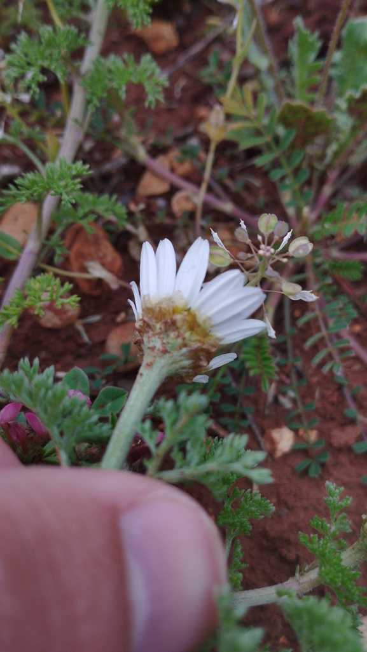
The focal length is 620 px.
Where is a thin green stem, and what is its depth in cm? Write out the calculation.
Pixel: (135, 411)
Endpoints: (108, 468), (159, 356)
Apparent span = sqrt((159 - 108)**2 + (468 - 356)**2) = 123 px
Physical span ~ 1.9 cm
Distance = focal length * physical span / apparent span = 620 * 1.9 / 123 = 9.6 cm
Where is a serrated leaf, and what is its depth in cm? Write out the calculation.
Pixel: (304, 60)
Endpoints: (299, 17), (306, 101)
Apparent span = sqrt((306 - 299)**2 + (101 - 17)**2) = 84 px
Physical span ~ 2.0 cm
Distance = focal length * physical span / apparent span = 620 * 2.0 / 84 = 14.8 cm
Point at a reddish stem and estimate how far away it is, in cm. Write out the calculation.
Pixel: (195, 190)
Endpoints: (142, 159), (257, 225)
Apparent span = sqrt((257 - 142)**2 + (225 - 159)**2) = 133 px
Physical span ~ 3.4 cm
Distance = focal length * physical span / apparent span = 620 * 3.4 / 133 = 15.8 cm
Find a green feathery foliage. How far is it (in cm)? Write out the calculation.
Pixel: (198, 448)
Endpoints: (146, 421), (268, 482)
Apparent span = sqrt((268 - 146)**2 + (482 - 421)**2) = 136 px
Physical span ~ 1.9 cm
Distance = focal length * physical span / apparent span = 620 * 1.9 / 136 = 8.7 cm
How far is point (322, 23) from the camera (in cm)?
17.6
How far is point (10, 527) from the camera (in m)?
0.080
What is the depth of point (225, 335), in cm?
10.0
